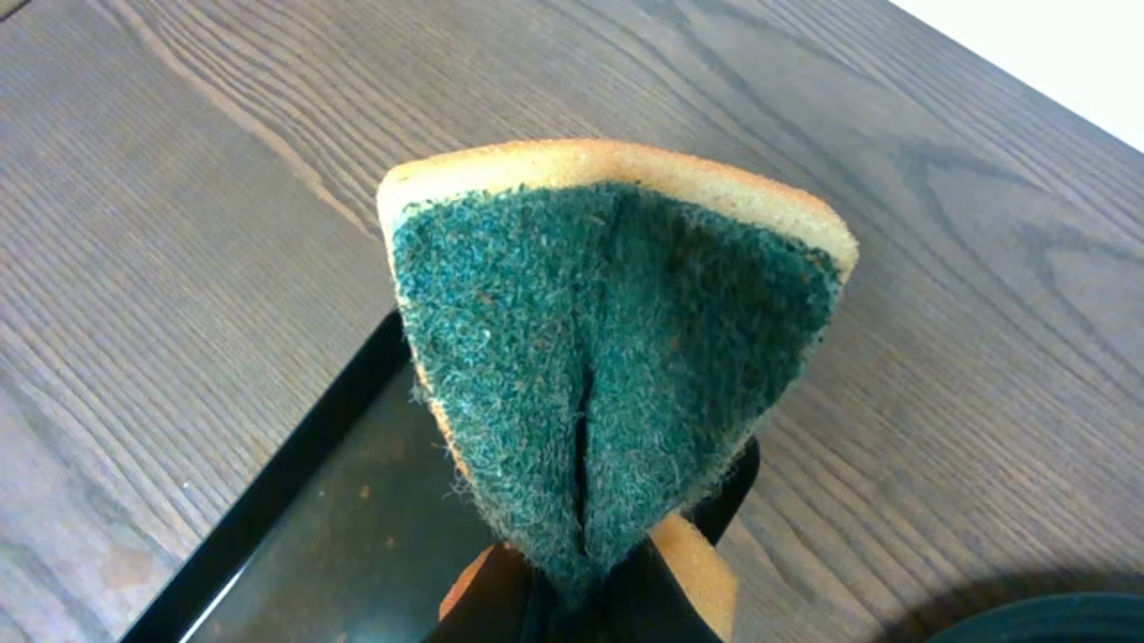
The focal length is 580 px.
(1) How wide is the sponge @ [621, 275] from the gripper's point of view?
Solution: The sponge @ [621, 275]: about 44 mm.
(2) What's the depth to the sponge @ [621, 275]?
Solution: I'd say 63 mm.
